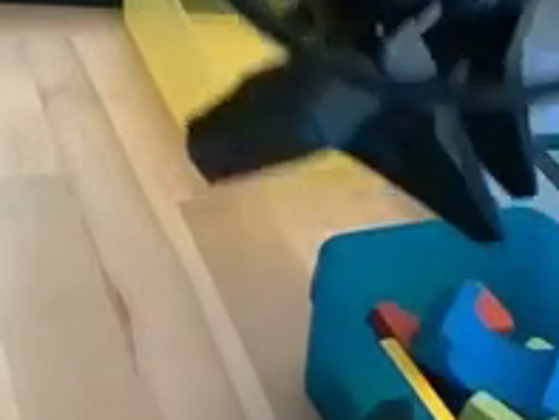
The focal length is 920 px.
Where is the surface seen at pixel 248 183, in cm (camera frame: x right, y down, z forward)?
(-1.5, -1.3, 49.4)

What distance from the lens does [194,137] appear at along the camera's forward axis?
0.275 metres

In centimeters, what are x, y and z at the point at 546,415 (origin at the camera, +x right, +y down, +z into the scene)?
(10.7, 8.2, 35.4)

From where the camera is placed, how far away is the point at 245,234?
46.1 cm

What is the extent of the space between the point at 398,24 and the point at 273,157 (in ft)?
0.218

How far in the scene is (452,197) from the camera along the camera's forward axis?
1.047 feet

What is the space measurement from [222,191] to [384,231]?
0.423 ft

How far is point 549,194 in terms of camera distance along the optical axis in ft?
7.141

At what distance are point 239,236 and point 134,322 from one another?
0.080 m

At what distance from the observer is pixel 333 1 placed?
29.5 centimetres

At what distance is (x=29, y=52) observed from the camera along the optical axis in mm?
547

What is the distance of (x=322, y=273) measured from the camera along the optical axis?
362mm

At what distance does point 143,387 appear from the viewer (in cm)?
37.2

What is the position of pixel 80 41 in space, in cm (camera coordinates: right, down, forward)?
(-11.3, -9.7, 56.8)

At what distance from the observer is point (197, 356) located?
39.2 centimetres
